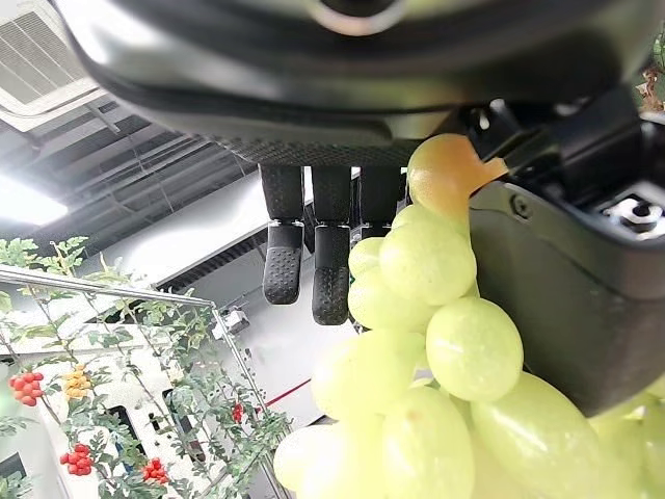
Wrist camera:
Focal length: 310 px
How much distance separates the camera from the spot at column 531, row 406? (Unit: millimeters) about 66 millimeters
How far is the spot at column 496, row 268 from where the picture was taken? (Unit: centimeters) about 7.3 centimeters
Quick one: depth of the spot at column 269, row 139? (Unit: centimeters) about 6.7 centimeters
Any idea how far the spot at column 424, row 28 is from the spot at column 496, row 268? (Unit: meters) about 0.050 meters
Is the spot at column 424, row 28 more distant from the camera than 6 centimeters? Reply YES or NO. NO
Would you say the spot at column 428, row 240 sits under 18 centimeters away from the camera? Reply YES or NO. YES
